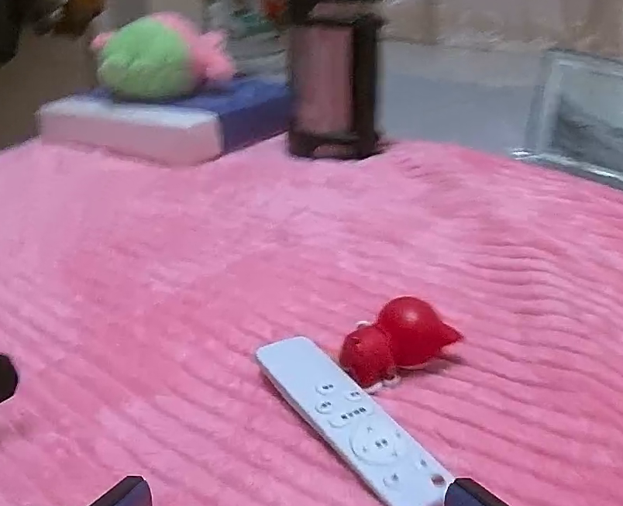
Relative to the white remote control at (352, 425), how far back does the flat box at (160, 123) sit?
Roughly 16.5 inches farther from the camera.
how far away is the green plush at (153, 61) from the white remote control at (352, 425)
It's about 25.2 inches.
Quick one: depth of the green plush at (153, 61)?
I'd say 30.0 inches.
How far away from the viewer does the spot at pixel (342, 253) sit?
18.9 inches from the camera.
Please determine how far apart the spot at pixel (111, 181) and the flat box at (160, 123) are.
It comes to 3.9 inches.
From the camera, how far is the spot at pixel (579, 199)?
Somewhere near 22.4 inches.
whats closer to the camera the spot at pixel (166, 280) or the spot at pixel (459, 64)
The spot at pixel (166, 280) is closer to the camera.
